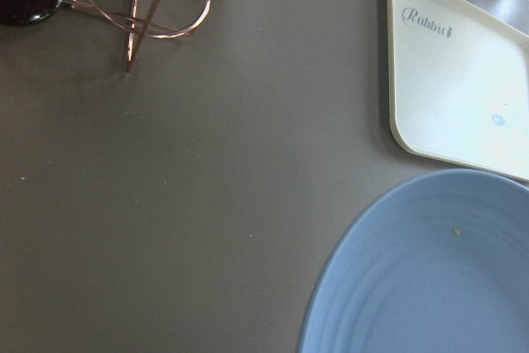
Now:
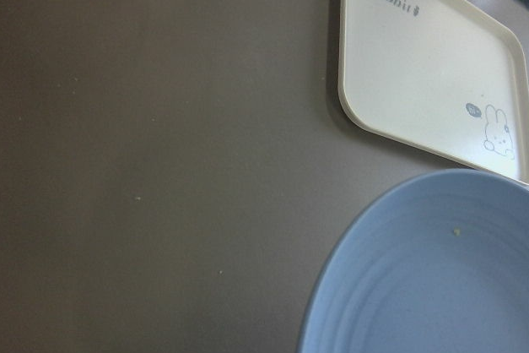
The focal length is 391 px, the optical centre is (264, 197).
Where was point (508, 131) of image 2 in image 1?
[527, 134]
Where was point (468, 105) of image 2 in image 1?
[494, 116]
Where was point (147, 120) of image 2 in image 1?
[251, 171]
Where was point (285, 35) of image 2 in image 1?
[345, 78]
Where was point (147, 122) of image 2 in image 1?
[251, 172]
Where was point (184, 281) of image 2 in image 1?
[287, 296]
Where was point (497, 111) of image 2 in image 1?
[518, 117]
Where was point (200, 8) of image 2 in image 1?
[280, 65]
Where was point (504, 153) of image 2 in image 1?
[524, 155]
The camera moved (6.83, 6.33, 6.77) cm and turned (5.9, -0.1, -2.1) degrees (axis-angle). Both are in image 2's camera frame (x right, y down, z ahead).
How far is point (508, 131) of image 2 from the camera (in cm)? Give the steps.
In image 1: (527, 134)
Lens distortion: small
Without the rotation = (527, 134) rotated by (-5.9, 0.1, 2.1) degrees = (527, 184)
Disparity in y = 184 - 131 = 53 px
Pixels from centre = 184 - 197 = -13 px
Depth = (focal length * move down - pixels from centre * move ahead) / disparity = (391 * 6.33 - (-13) * 6.77) / 53 = (2475.03 - (-88.01)) / 53 = 2563.04 / 53 = 48.4 cm
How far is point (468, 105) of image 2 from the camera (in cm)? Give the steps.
In image 1: (494, 116)
Lens distortion: small
Without the rotation = (494, 116) rotated by (-5.9, 0.1, 2.1) degrees = (494, 166)
Disparity in y = 166 - 105 = 61 px
Pixels from centre = 166 - 197 = -31 px
Depth = (focal length * move down - pixels from centre * move ahead) / disparity = (391 * 6.33 - (-31) * 6.77) / 61 = (2475.03 - (-209.87)) / 61 = 2684.9 / 61 = 44.0 cm
